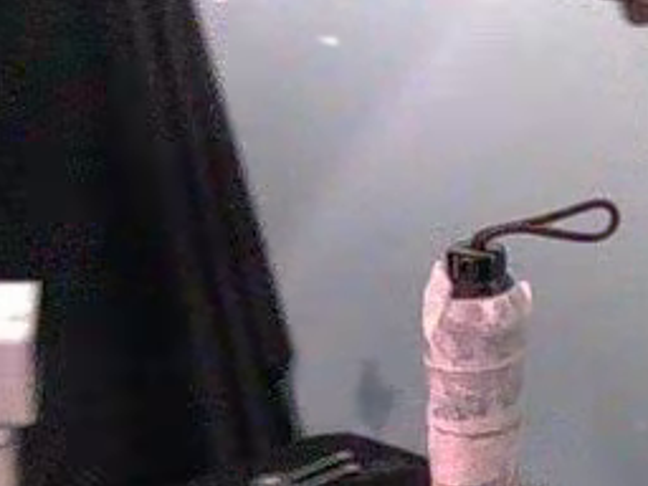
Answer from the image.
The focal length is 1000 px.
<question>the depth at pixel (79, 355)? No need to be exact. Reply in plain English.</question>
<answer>From the viewpoint of this photo, pixel (79, 355) is 1015 millimetres away.</answer>
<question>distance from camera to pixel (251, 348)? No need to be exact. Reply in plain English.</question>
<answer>From the viewpoint of this photo, pixel (251, 348) is 1056 millimetres away.</answer>
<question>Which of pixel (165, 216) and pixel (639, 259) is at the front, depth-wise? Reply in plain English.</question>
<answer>Between pixel (165, 216) and pixel (639, 259), the lens is nearest to pixel (639, 259).</answer>
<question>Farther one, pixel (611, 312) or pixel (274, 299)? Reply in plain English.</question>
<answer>Of pixel (611, 312) and pixel (274, 299), the one farther from the camera is pixel (274, 299).</answer>
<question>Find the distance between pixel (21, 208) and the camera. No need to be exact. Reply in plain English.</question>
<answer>The camera sees pixel (21, 208) at a depth of 990 millimetres.</answer>
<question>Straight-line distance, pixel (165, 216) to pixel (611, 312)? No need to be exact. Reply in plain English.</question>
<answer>As the crow flies, pixel (165, 216) to pixel (611, 312) is 525 millimetres.</answer>
